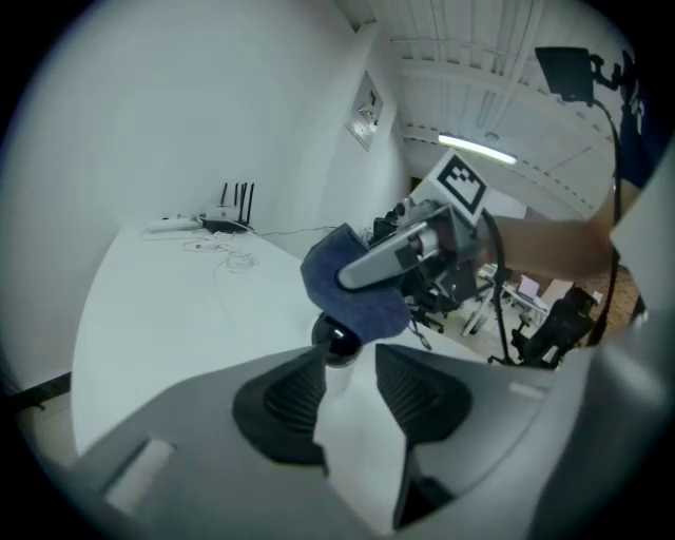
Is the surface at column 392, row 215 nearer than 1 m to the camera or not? no
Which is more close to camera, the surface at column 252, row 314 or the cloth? the cloth
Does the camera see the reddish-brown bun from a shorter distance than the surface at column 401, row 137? reddish-brown bun not found
